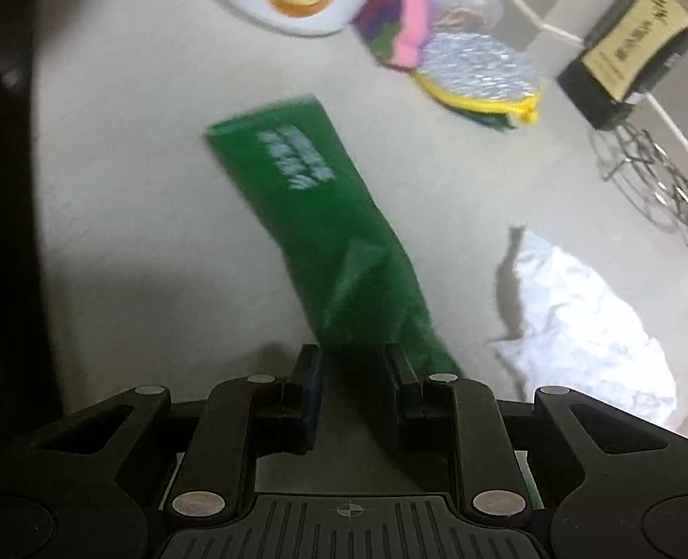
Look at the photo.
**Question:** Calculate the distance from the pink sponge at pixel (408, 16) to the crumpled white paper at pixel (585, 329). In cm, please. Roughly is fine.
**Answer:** Approximately 25 centimeters

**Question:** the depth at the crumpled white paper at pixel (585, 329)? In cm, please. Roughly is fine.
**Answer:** Approximately 30 centimeters

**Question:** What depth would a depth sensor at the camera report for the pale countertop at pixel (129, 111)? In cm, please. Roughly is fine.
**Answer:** Approximately 22 centimeters

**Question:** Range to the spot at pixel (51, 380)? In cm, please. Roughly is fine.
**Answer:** Approximately 14 centimeters

